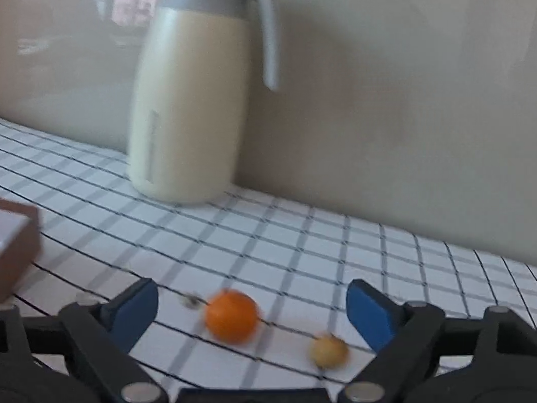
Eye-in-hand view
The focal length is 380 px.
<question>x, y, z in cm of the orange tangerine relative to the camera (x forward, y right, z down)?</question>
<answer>(24.7, -1.5, 8.1)</answer>
